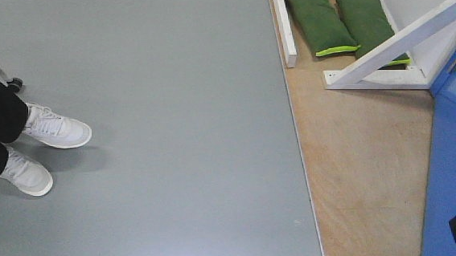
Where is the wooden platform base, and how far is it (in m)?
(367, 148), 1.468 m
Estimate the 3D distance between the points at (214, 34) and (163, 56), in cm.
28.8
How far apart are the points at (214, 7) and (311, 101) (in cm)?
73.9
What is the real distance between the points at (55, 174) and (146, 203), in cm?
35.9
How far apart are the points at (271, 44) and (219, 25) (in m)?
0.28
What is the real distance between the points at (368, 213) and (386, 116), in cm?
43.2
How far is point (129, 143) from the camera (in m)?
1.49
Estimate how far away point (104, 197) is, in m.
1.37
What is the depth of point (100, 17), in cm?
202.3
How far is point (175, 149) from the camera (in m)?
1.49
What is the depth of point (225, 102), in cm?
162.5
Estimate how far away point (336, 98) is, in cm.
161.0
